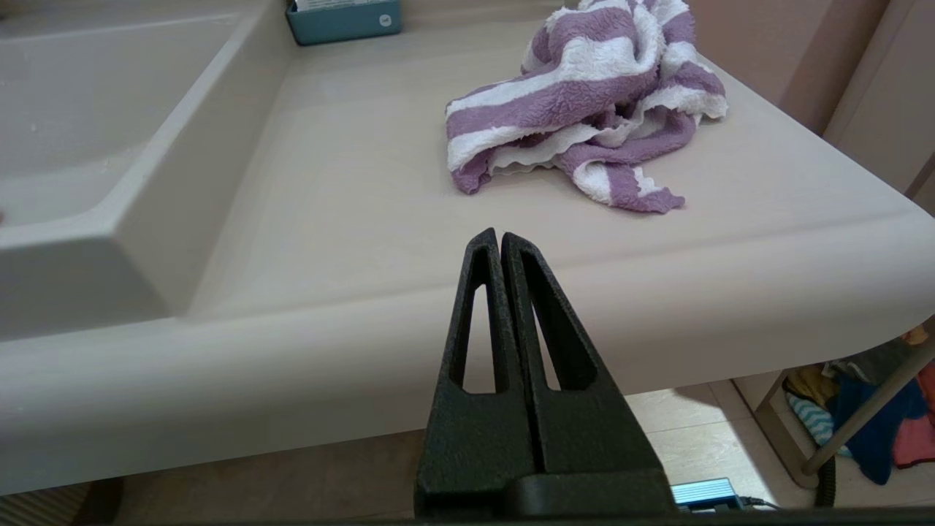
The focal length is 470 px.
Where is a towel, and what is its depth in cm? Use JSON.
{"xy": [584, 102], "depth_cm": 26.3}
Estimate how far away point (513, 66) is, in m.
0.39
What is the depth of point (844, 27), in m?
0.47
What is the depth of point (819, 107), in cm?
53.5
